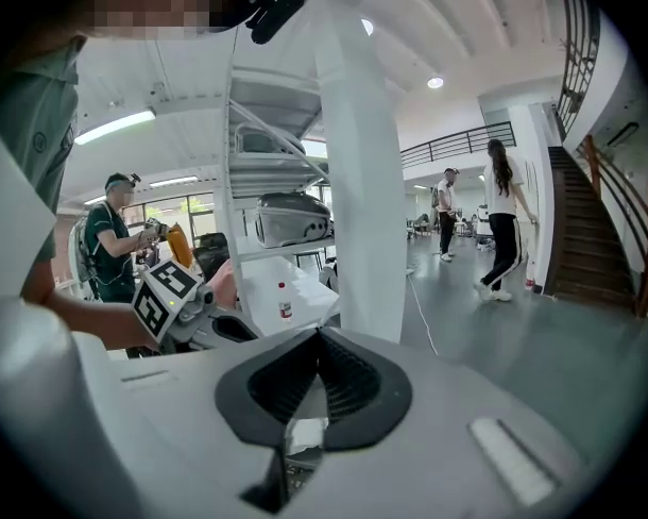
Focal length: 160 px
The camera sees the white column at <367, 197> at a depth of 0.52 metres.
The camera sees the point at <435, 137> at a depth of 4.03 metres.
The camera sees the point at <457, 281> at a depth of 1.68 metres.
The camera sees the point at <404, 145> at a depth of 5.08 metres.
